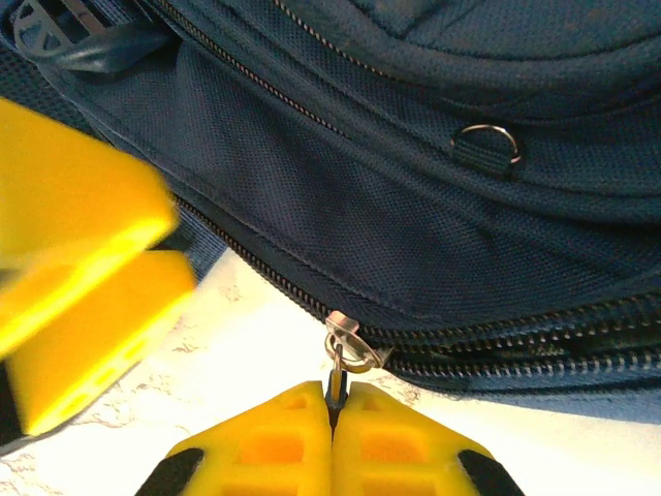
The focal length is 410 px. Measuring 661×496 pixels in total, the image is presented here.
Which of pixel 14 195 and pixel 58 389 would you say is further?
pixel 58 389

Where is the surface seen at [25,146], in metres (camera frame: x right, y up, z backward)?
(-0.050, 0.017, -0.066)

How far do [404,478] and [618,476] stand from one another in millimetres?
91

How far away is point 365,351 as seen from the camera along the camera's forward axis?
0.104m

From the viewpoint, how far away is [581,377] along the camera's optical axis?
0.086 metres

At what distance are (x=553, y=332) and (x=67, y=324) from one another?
131 millimetres

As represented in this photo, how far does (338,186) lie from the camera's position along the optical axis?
12.6 cm

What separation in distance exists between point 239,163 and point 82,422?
140 mm

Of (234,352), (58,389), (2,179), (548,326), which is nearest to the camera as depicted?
(2,179)

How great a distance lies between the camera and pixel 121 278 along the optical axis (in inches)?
4.95

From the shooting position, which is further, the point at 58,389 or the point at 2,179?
the point at 58,389

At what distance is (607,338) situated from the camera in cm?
8.2

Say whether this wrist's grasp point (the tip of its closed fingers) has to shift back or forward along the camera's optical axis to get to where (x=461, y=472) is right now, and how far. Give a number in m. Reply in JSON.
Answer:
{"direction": "back", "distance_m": 0.035}

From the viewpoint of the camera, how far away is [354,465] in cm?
6.0

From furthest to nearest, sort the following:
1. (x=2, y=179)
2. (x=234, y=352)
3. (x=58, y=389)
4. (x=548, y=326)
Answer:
(x=234, y=352) > (x=58, y=389) > (x=548, y=326) > (x=2, y=179)

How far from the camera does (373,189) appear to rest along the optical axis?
0.410 feet

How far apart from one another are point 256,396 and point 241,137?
0.299 ft

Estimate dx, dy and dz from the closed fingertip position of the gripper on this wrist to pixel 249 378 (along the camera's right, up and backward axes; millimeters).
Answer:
(-30, -11, -56)

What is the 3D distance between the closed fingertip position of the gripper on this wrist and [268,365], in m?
0.059

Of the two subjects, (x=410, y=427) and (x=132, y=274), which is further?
(x=132, y=274)

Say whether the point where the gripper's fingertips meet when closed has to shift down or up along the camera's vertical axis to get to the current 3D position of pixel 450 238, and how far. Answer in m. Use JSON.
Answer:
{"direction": "up", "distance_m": 0.040}

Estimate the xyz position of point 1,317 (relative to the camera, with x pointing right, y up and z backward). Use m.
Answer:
(-0.053, -0.011, -0.065)

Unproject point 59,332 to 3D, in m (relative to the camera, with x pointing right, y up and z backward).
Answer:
(-0.080, -0.024, -0.119)

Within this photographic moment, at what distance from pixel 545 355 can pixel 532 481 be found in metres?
0.054

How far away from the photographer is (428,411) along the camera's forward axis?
0.421ft

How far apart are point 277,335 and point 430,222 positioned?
0.067 m

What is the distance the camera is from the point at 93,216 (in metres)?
0.070
